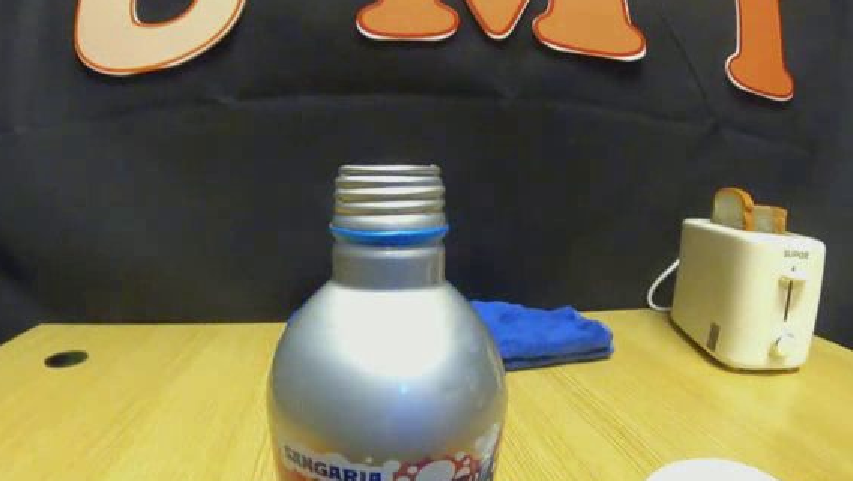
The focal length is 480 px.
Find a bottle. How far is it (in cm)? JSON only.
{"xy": [383, 379], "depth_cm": 9.4}
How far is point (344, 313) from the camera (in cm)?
10.3
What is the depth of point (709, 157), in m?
0.508
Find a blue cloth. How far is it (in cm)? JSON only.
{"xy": [544, 338], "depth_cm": 45.3}
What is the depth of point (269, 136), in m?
0.508
